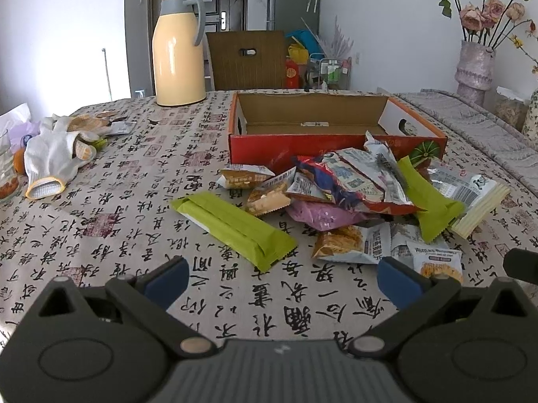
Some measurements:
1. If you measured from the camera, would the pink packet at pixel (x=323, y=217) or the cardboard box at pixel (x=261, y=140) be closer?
the pink packet
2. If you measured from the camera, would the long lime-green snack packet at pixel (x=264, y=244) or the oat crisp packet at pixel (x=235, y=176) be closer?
the long lime-green snack packet
